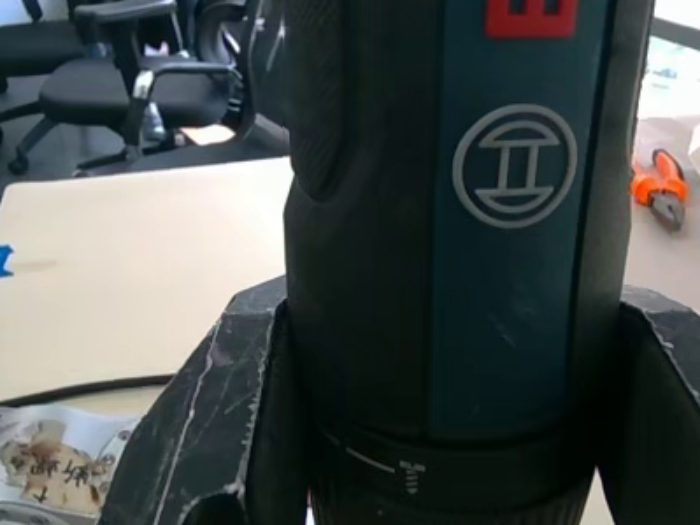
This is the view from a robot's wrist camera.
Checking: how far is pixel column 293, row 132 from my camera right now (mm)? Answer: 67 mm
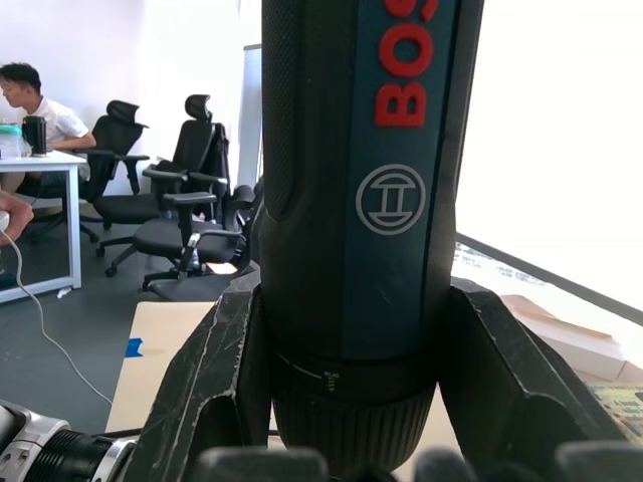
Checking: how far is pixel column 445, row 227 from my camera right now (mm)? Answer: 68 mm
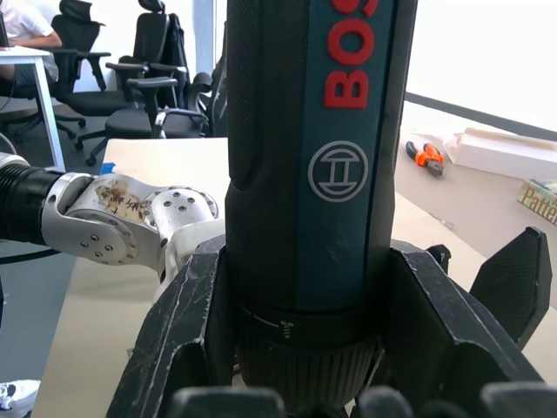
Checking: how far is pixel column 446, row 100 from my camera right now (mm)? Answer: 1008 mm
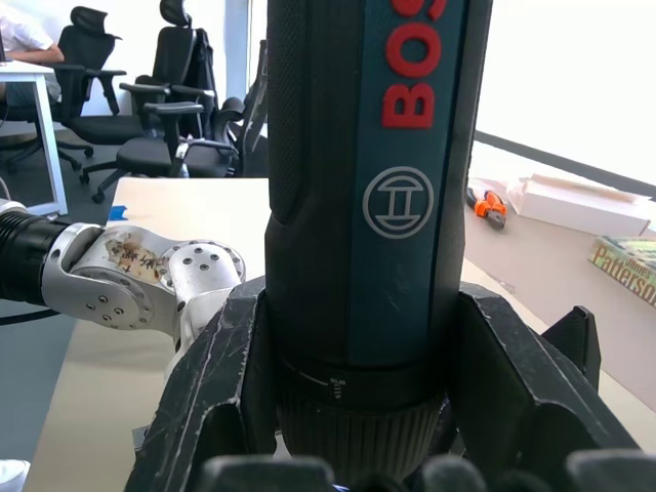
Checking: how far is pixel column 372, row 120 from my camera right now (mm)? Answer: 61 mm
